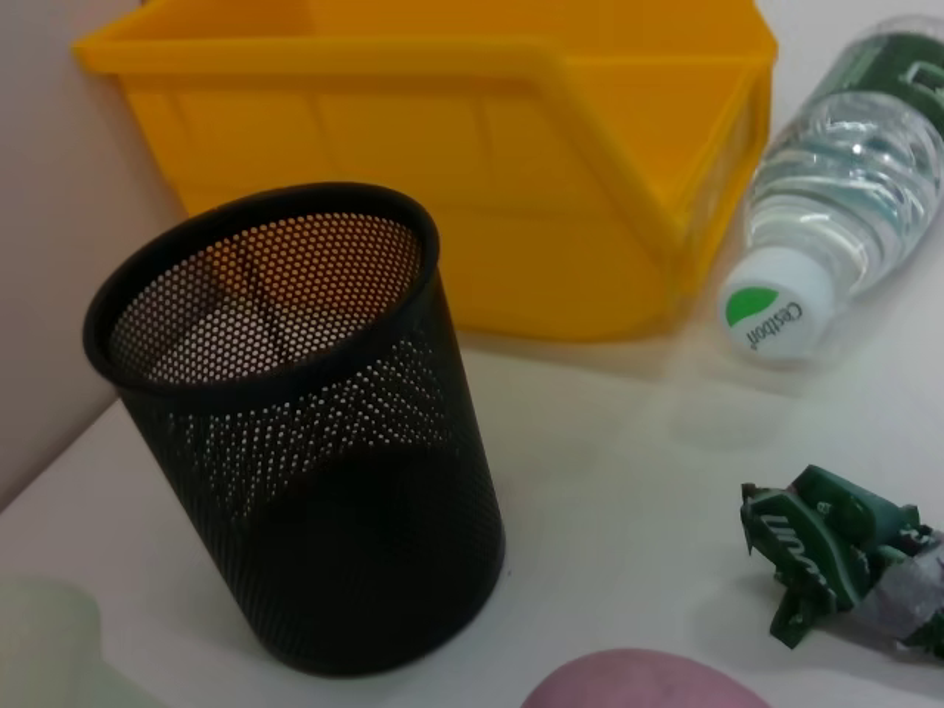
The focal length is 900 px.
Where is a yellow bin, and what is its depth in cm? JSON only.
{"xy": [444, 164], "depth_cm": 29.0}
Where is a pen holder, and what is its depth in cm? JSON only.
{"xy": [311, 488], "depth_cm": 20.0}
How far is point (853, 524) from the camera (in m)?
0.214
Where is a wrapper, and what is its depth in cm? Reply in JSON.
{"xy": [841, 567], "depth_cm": 21.1}
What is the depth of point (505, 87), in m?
0.258
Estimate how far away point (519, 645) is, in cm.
23.7
